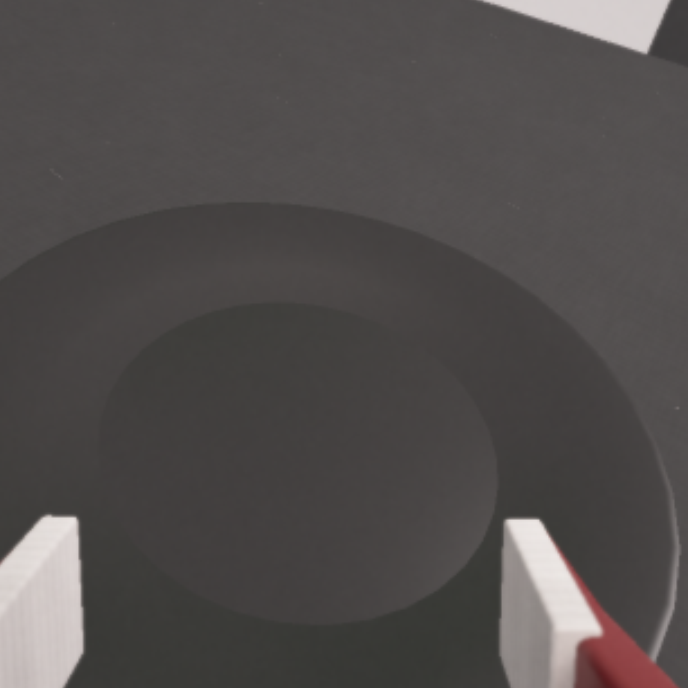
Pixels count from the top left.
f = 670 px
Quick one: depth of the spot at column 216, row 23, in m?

0.608 m

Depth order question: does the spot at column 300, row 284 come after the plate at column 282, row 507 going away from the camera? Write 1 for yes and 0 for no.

1

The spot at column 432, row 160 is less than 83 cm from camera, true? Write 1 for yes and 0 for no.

1

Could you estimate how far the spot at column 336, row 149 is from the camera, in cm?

44.4 cm

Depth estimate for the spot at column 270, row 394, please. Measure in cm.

26.1 cm

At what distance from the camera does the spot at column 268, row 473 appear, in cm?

23.4 cm

